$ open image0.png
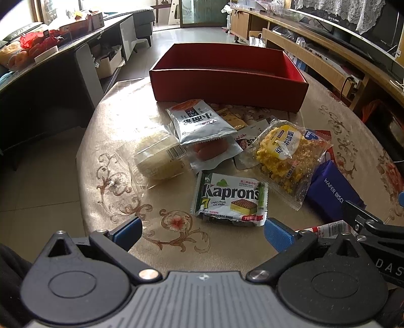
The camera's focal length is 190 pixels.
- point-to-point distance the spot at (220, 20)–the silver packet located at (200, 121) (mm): 2716
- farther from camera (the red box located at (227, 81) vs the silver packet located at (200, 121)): red box
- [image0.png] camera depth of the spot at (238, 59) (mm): 384
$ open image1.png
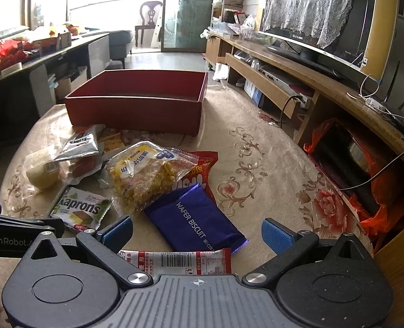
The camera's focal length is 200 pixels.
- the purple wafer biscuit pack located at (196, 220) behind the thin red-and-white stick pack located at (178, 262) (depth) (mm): 36
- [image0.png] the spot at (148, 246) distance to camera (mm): 185
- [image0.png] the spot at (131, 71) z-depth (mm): 1012
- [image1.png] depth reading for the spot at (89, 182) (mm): 253
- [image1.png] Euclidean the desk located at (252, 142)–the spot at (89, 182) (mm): 281
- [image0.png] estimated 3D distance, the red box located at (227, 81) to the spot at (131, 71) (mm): 1032
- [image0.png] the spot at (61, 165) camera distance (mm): 554
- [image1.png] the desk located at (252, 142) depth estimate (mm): 355
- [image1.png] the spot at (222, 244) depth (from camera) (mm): 197
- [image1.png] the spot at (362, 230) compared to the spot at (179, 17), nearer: spot at (362, 230)
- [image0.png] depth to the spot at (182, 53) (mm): 383
